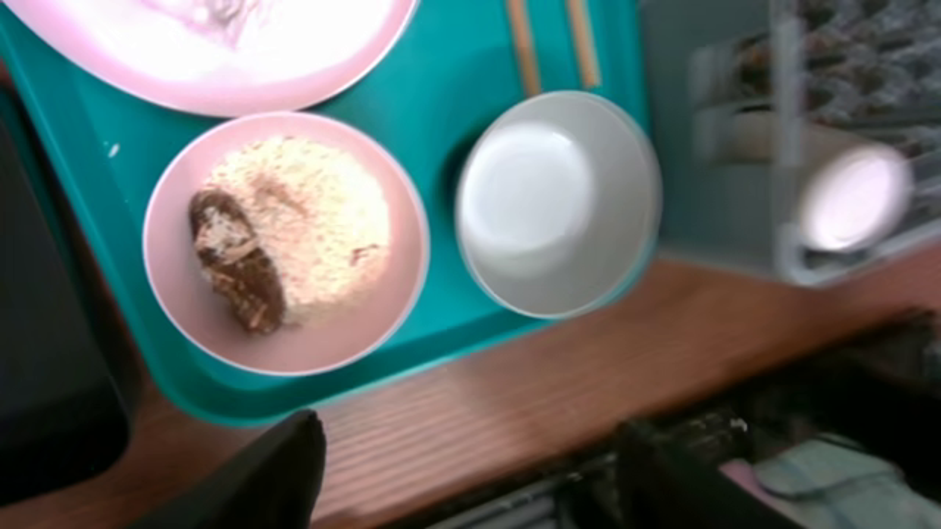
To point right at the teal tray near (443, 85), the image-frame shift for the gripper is up.
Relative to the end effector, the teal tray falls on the left.
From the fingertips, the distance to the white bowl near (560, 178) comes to 9 inches.
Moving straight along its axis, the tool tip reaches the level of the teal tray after 8 inches.
